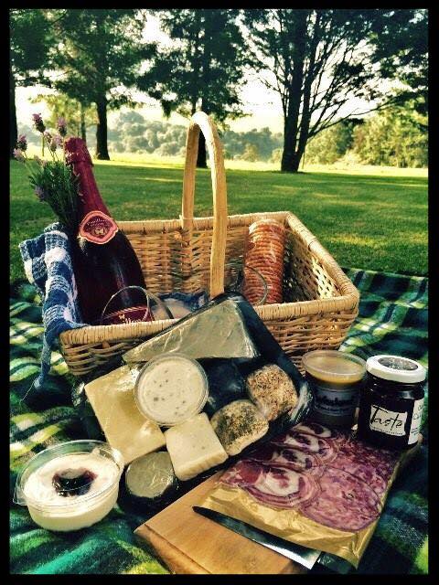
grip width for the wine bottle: 0.081 m
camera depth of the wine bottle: 1.068 m
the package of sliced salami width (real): 0.172 m
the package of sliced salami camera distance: 0.784 m
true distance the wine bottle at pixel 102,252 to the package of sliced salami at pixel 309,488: 0.450 m
